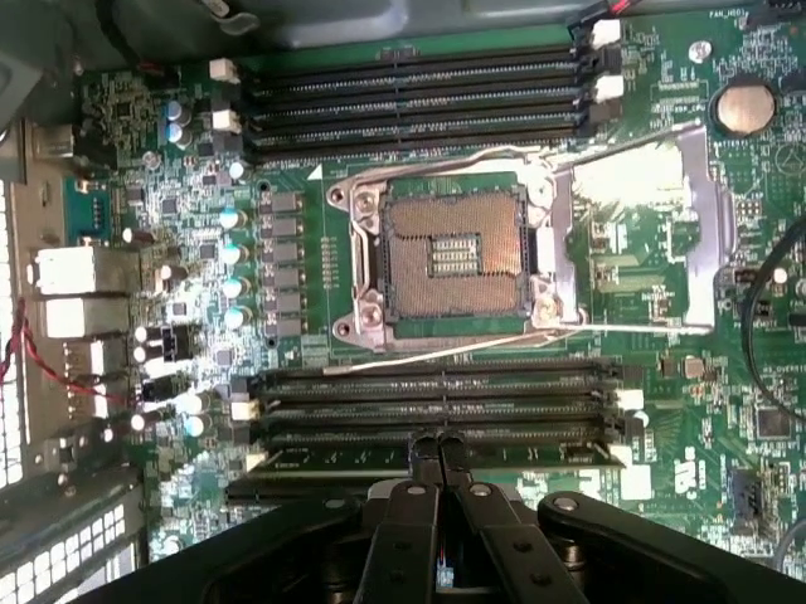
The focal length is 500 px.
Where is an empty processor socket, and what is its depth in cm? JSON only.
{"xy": [452, 254], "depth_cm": 20.1}
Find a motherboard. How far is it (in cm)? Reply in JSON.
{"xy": [140, 190], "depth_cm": 21.5}
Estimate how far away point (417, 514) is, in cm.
9.7
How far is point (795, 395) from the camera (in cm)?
19.0
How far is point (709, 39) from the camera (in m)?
0.190
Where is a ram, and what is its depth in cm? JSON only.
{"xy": [388, 458], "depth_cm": 19.8}
